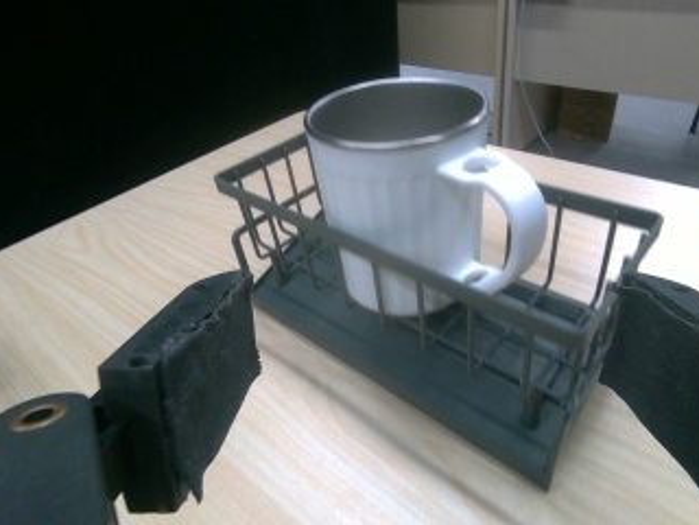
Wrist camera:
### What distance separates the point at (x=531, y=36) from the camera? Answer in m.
1.501 m.

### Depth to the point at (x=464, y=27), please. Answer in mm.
1615 mm.

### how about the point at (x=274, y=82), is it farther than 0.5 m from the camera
Yes.

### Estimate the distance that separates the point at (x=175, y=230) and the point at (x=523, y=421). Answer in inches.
13.9 in.

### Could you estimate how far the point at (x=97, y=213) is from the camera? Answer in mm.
507 mm.

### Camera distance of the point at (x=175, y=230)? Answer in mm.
456 mm.

